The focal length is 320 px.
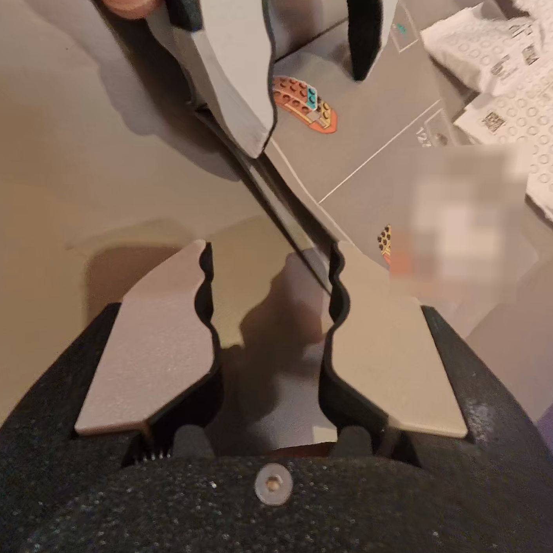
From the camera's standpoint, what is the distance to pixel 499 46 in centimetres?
19.9

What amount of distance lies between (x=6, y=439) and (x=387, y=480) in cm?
6.8

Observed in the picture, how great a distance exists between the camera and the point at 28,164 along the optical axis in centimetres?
14.8

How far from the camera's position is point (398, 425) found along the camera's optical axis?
0.209 feet

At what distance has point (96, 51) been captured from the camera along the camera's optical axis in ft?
0.54

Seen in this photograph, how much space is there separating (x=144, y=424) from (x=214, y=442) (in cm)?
9.4

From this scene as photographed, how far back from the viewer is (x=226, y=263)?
0.16 m

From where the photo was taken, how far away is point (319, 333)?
164 millimetres

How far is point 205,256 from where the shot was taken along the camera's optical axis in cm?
11.4

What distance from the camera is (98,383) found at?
69 millimetres

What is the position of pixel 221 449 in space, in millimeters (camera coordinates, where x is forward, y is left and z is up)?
(144, 25, -78)

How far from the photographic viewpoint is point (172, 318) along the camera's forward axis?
0.283ft

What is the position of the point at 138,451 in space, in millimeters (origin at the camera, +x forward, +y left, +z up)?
(61, 27, -34)

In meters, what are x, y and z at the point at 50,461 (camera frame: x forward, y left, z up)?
(0.056, 0.040, -0.032)
